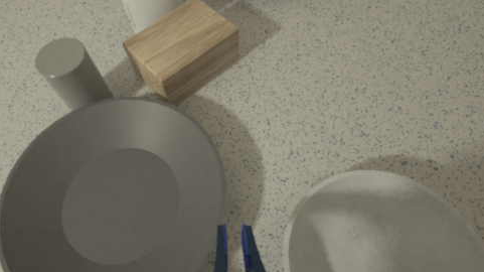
What's the distance to the cylinder seen at [71, 73] from the camera position? 20.5cm
What's the distance to the plate seen at [110, 211] from the camera position? 21.2cm
What's the distance to the block seen at [183, 50] from the camera position? 22.8cm
What's the distance to the spot at pixel [449, 20] from the camera position? 26.5cm
